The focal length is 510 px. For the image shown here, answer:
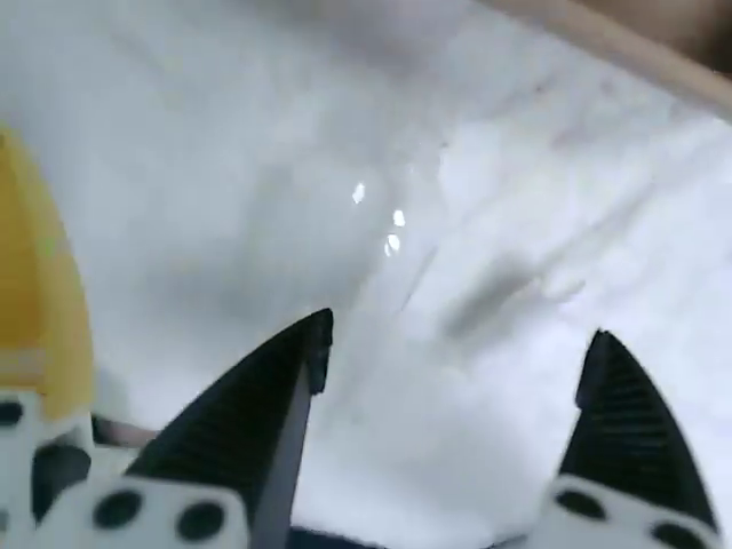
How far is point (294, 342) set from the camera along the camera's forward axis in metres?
0.125

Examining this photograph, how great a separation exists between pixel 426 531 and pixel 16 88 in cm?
24.0

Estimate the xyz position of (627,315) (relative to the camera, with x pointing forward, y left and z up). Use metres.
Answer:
(0.191, -0.093, -0.015)

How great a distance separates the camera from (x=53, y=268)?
115 mm

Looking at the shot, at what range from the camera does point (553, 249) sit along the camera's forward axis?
178mm

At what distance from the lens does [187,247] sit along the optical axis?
176 mm

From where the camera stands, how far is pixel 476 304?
0.187 m

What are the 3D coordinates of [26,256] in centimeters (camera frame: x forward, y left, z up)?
(11.4, 7.7, 0.4)

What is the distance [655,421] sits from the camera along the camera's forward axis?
0.308ft

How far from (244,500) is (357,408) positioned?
13.4cm

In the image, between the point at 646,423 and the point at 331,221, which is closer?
the point at 646,423

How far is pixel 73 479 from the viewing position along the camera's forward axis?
104mm

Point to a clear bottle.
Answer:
(388,240)

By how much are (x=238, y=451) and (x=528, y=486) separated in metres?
0.183

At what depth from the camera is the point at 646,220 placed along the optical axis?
0.570ft

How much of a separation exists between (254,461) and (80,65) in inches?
5.16

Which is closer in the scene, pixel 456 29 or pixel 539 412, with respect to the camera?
pixel 456 29

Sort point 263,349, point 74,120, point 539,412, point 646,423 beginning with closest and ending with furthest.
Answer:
point 646,423 → point 263,349 → point 74,120 → point 539,412
